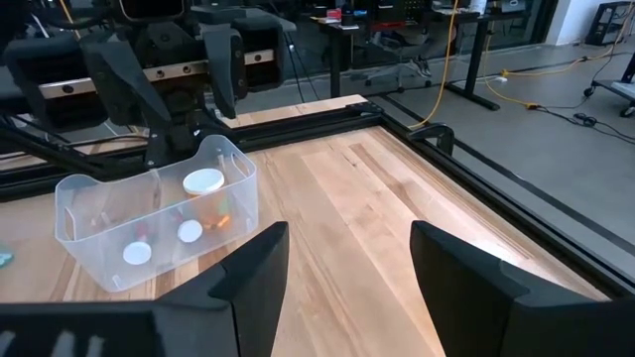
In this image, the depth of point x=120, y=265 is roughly 12.2 in.
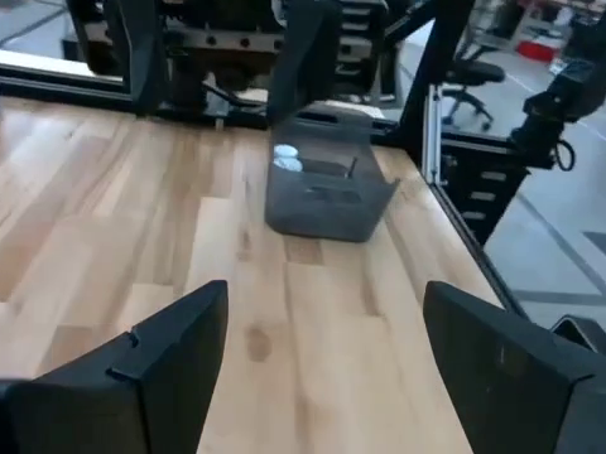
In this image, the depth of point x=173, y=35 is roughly 9.5 in.
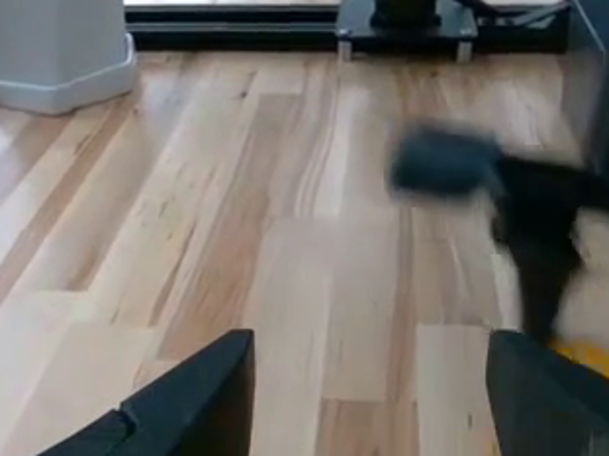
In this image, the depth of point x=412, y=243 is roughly 14.8 in.
